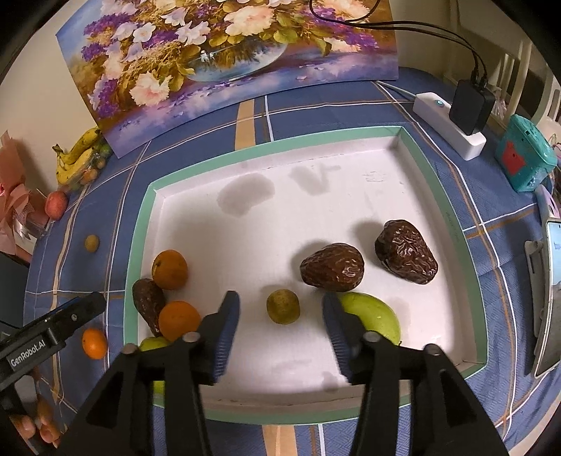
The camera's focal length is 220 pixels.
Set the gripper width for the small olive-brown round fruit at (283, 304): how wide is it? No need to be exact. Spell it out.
two centimetres
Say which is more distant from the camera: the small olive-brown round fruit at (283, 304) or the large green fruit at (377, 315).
the small olive-brown round fruit
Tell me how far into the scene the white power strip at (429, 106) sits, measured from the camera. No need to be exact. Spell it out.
nineteen centimetres
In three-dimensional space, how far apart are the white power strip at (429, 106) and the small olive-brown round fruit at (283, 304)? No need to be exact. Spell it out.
thirty centimetres
